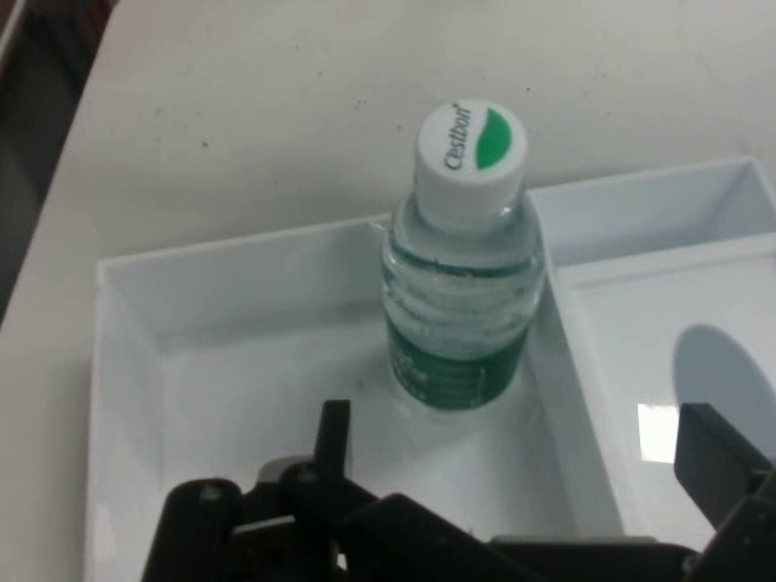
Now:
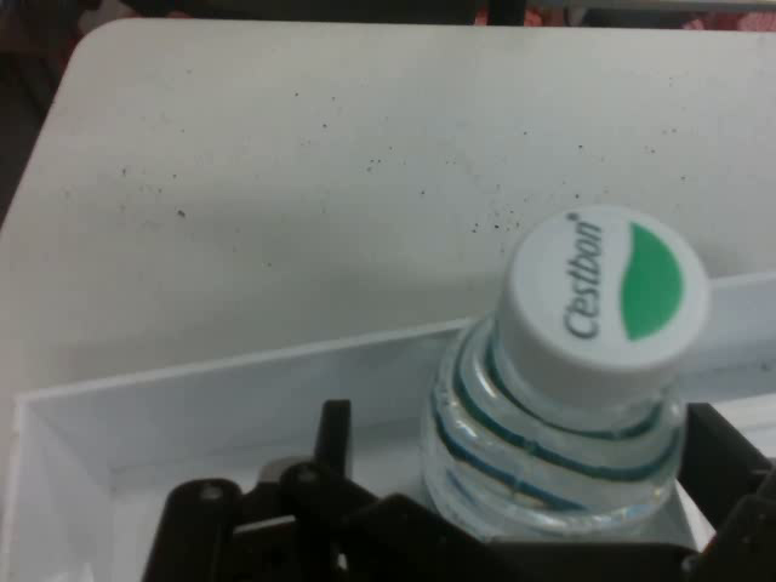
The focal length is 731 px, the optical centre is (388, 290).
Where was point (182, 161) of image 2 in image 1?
[204, 103]
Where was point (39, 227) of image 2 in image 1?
[91, 156]
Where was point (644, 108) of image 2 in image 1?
[583, 56]
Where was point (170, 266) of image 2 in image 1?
[197, 185]
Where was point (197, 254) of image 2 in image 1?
[218, 176]
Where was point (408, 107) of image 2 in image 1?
[388, 56]
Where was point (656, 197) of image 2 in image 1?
[587, 127]
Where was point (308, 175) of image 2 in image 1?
[307, 113]
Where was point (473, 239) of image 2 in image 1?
hidden
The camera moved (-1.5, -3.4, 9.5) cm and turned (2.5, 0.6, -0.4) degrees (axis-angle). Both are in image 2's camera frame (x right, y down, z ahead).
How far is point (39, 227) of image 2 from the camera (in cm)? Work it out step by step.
Same point in image 1: (91, 156)
Lens distortion: small
Without the rotation = (91, 156) rotated by (-2.5, -0.6, 0.4) degrees = (85, 186)
Disparity in x = 85 - 39 = 46 px
Pixels from centre = 85 - 388 = -303 px
Depth = (focal length * move right - pixels from centre * move ahead) / disparity = (731 * (-1.5) - (-303) * 9.5) / 46 = (-1096.5 - (-2878.5)) / 46 = 1782 / 46 = 38.7 cm
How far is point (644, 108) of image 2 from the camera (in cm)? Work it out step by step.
Same point in image 1: (583, 56)
Lens distortion: small
Without the rotation = (583, 56) rotated by (-2.5, -0.6, 0.4) degrees = (574, 93)
Disparity in x = 574 - 644 = -70 px
Pixels from centre = 574 - 388 = 186 px
Depth = (focal length * move right - pixels from centre * move ahead) / disparity = (731 * (-1.5) - 186 * 9.5) / (-70) = (-1096.5 - 1767) / (-70) = -2863.5 / (-70) = 40.9 cm
